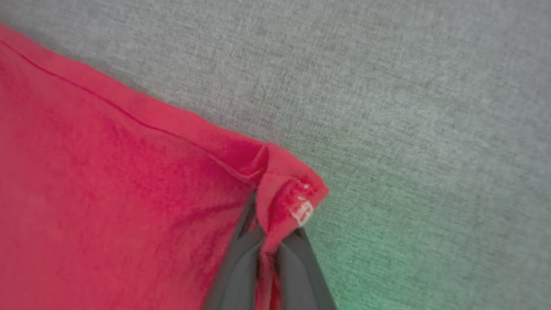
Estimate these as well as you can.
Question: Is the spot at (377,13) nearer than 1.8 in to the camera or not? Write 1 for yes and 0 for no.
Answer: 0

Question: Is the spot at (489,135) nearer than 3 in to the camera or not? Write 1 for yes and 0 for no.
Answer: 0

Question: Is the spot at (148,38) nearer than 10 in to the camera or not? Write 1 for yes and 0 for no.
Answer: 1

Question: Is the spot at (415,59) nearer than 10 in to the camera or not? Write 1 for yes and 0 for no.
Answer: 1

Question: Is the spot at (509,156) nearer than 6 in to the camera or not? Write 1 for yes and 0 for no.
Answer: 1

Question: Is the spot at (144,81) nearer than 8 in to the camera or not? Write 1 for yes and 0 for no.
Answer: 1

